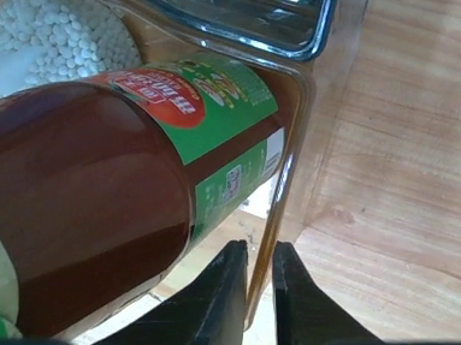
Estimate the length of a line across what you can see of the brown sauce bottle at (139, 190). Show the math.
Physical span ≈ 4.4 cm
Edges: (69, 82), (181, 254)
Span in the image = sqrt((181 - 69)^2 + (254 - 82)^2) = 205 px
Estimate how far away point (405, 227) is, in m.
0.192
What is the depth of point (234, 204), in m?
0.146
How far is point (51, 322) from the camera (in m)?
0.084
